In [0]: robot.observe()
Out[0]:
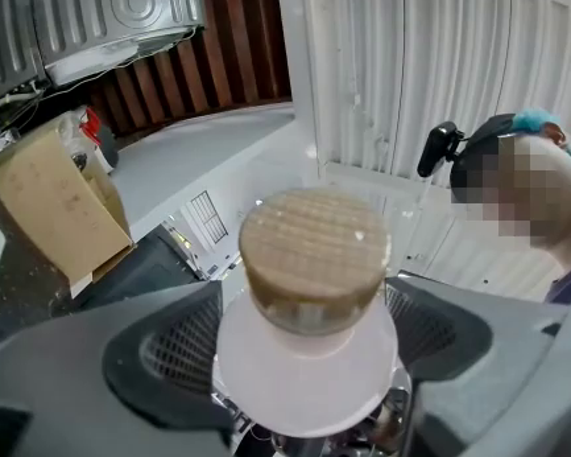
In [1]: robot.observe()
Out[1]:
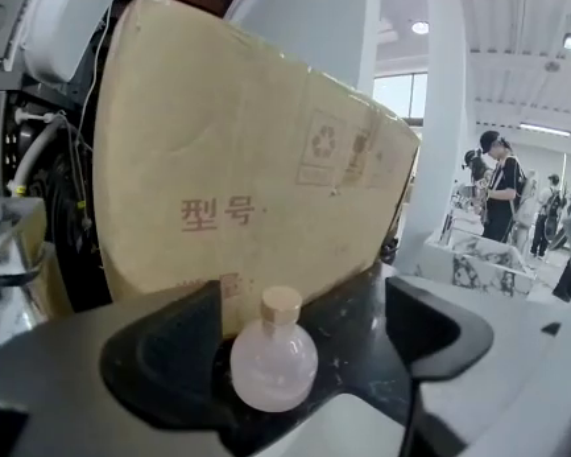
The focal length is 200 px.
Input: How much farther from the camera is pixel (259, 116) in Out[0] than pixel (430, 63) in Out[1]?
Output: 3 feet
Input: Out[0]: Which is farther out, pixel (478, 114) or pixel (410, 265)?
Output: Pixel (410, 265)
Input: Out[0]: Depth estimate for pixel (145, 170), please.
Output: 4 feet
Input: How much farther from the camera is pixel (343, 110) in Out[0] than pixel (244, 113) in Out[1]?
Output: 5 feet
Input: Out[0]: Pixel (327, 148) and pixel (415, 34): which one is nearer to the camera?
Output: Pixel (415, 34)
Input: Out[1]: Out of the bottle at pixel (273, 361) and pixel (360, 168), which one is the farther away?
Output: Pixel (360, 168)
